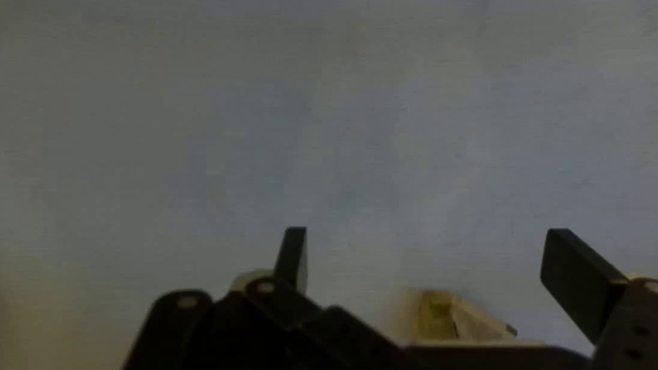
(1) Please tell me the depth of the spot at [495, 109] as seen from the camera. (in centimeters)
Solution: Approximately 24.7 cm.
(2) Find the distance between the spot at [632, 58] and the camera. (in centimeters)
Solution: 23.0 cm or so.
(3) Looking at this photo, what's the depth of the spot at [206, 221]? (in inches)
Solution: Looks like 11.4 in.
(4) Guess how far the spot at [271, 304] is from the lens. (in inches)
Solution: It's roughly 4.3 in from the lens.
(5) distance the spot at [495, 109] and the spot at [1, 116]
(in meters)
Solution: Straight line: 0.326 m.
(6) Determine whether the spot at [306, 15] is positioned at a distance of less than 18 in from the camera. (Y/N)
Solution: Y
